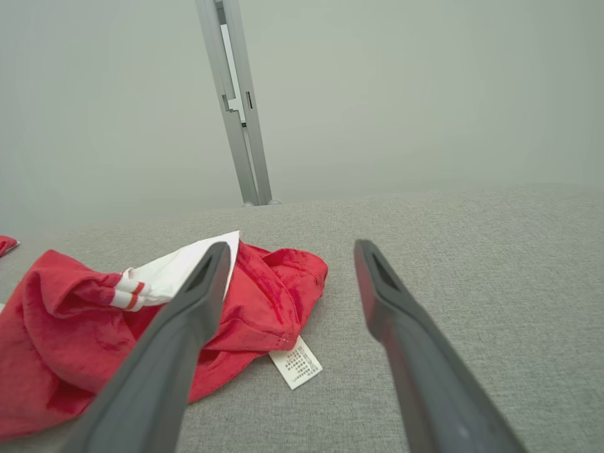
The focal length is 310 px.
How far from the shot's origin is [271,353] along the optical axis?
0.23m

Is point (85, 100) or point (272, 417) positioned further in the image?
point (85, 100)

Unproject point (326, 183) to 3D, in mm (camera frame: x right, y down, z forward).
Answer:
(60, -103, 756)

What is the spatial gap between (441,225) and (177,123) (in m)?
0.61

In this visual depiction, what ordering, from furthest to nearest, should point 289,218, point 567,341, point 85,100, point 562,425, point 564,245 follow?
point 85,100
point 289,218
point 564,245
point 567,341
point 562,425

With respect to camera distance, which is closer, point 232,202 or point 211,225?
point 211,225

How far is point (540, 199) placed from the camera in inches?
15.71

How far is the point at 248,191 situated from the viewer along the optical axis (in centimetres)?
77.7

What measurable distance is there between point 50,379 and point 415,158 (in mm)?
722

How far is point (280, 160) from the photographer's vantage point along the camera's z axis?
734 mm

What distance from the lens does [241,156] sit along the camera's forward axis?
731 millimetres

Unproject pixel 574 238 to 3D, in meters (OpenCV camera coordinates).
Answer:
(0.269, 0.012, 0.319)

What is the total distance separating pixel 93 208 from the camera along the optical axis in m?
0.82

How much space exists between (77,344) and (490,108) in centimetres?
77.7

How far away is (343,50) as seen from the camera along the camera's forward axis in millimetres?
615

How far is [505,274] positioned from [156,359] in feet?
0.98

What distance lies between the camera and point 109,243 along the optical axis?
0.41 metres

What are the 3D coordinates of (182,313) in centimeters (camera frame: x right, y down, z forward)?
(-3.1, 2.2, 7.7)

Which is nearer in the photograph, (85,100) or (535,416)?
(535,416)

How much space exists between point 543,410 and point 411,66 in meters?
0.62

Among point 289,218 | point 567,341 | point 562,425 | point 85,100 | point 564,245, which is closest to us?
point 562,425

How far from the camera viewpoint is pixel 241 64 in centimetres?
63.6

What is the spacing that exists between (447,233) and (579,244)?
11.6 cm
